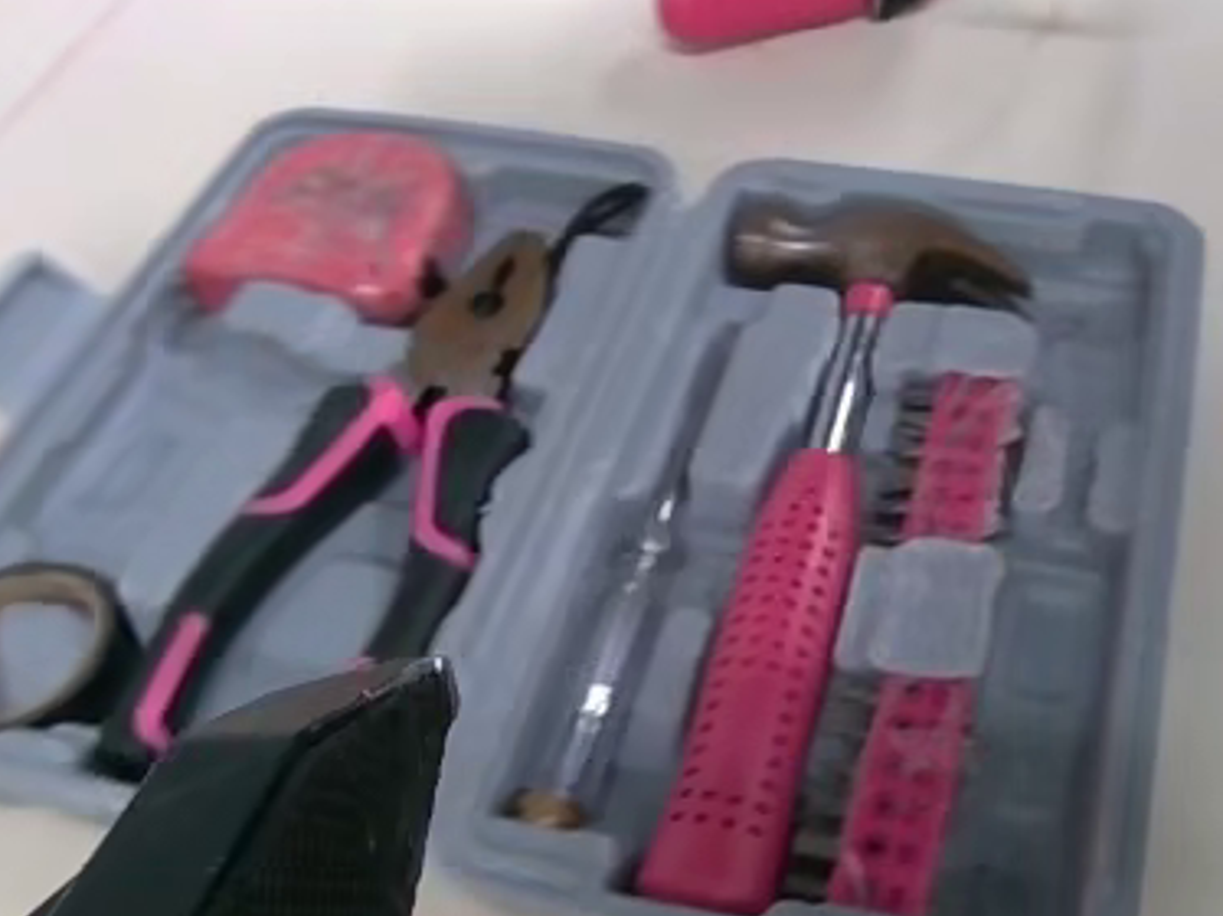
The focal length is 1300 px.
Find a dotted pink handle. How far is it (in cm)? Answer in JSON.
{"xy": [721, 848], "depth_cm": 22.3}
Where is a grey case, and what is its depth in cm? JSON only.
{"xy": [145, 407], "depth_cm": 30.0}
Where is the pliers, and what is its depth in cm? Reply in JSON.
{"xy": [436, 410], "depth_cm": 28.6}
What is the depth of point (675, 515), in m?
0.273
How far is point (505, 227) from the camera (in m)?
0.336
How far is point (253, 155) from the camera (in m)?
0.343
